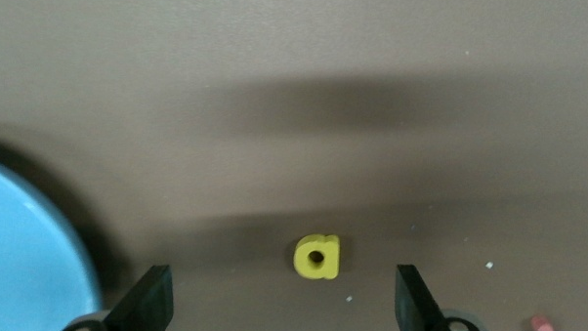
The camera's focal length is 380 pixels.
the blue plate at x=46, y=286 offset from the fingertips along pointing direction: 2.0 in.
the blue plate in-plane fingertip correction: Left by 5.6 in, down by 1.3 in.
